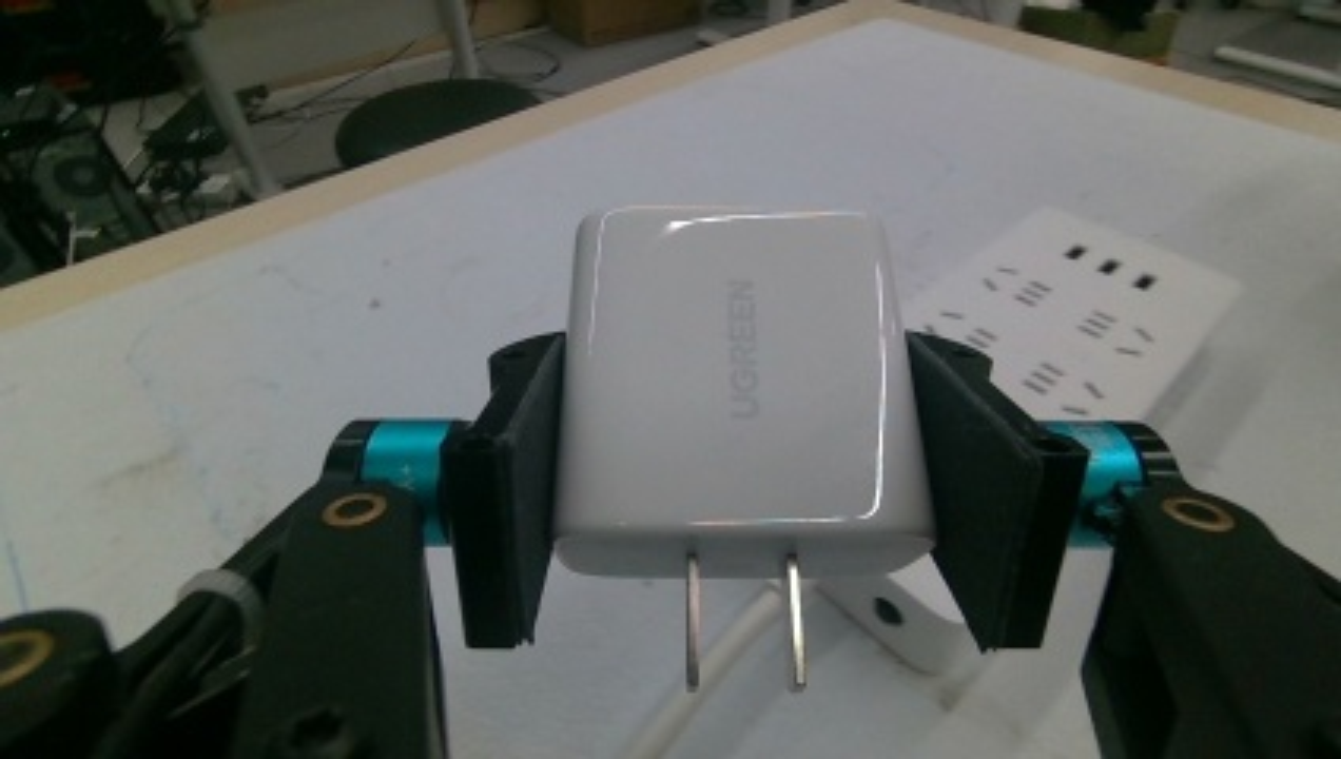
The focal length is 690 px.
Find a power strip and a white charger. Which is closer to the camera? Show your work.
Power strip: at (1086, 308), depth ~ 26.2 cm
White charger: at (741, 472), depth ~ 9.1 cm
Compare the depths: 9.1 < 26.2
Closer to the camera: white charger
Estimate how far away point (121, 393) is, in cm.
27.1
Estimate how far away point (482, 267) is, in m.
0.334
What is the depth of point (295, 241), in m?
0.352
